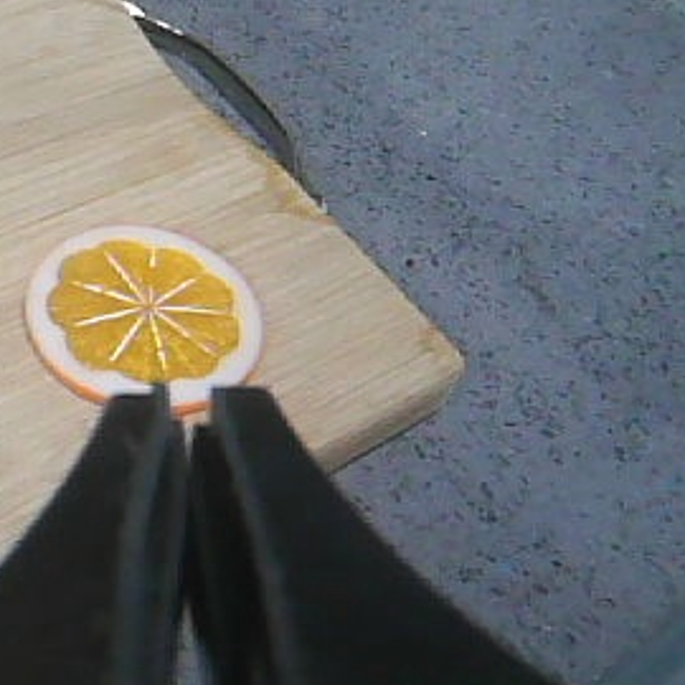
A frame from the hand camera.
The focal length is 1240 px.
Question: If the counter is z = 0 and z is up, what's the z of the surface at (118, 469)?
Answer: approx. 0.163 metres

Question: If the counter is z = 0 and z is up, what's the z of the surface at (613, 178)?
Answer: approx. 0.000 metres

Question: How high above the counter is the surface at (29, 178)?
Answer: approx. 0.015 metres

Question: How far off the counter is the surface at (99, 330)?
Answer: approx. 0.017 metres

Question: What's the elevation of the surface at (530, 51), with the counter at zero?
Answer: approx. 0.000 metres

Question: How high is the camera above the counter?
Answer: approx. 0.252 metres

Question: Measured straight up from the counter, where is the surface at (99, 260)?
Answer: approx. 0.018 metres

